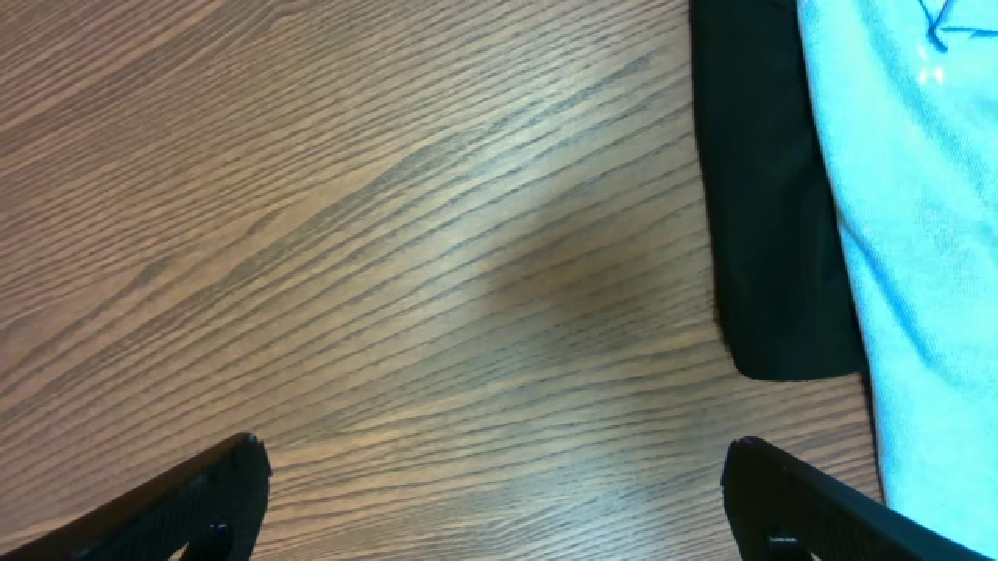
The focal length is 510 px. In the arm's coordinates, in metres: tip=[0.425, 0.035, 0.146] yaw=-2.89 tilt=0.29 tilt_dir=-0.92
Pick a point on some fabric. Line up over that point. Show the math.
Fabric: pixel (902, 84)
Spot straight below the gripper: (531, 299)
Gap right in the image ≈ 0.146 m
Gap up in the image ≈ 0.094 m
Image right, in the arm's axes = (cos(yaw), sin(yaw)) = (cos(-2.89), sin(-2.89)) = (-0.969, -0.249)
Image up, in the arm's axes = (-sin(yaw), cos(yaw)) = (0.249, -0.969)
Move = gap right × image right + gap up × image up = 0.146 × (-0.969, -0.249) + 0.094 × (0.249, -0.969) = (-0.118, -0.127) m
Goal = tip + move = (0.425, 0.035) + (-0.118, -0.127) = (0.307, -0.092) m
Distance to move = √((-0.118)² + (-0.127)²) = 0.173 m
Lined up to begin with (within 0.02 m)? 0.173 ≥ 0.02, so no
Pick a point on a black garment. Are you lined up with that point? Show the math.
Black garment: pixel (785, 296)
Spot straight below the gripper: (531, 299)
Gap right in the image ≈ 0.110 m
Gap up in the image ≈ 0.007 m
Image right, in the arm's axes = (cos(yaw), sin(yaw)) = (cos(-2.89), sin(-2.89)) = (-0.969, -0.249)
Image up, in the arm's axes = (-sin(yaw), cos(yaw)) = (0.249, -0.969)
Move = gap right × image right + gap up × image up = 0.110 × (-0.969, -0.249) + 0.007 × (0.249, -0.969) = (-0.105, -0.034) m
Goal = tip + move = (0.425, 0.035) + (-0.105, -0.034) = (0.320, 0.001) m
Distance to move = √((-0.105)² + (-0.034)²) = 0.110 m
Lined up (within 0.02 m)? 0.110 ≥ 0.02, so no
